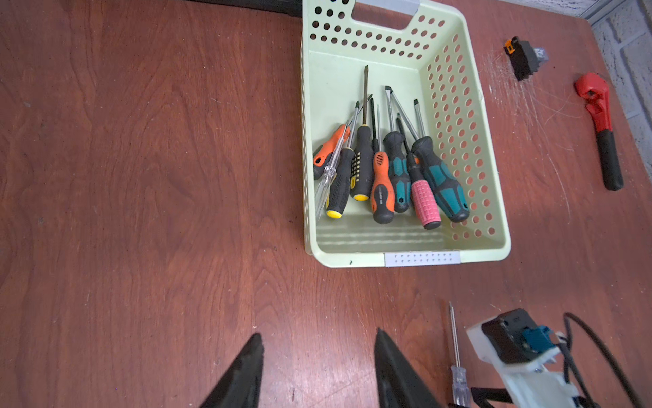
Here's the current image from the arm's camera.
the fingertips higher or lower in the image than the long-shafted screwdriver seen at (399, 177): lower
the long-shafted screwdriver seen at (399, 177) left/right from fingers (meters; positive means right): 0.10
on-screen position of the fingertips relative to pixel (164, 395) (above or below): above
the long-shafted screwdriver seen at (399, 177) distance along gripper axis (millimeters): 212
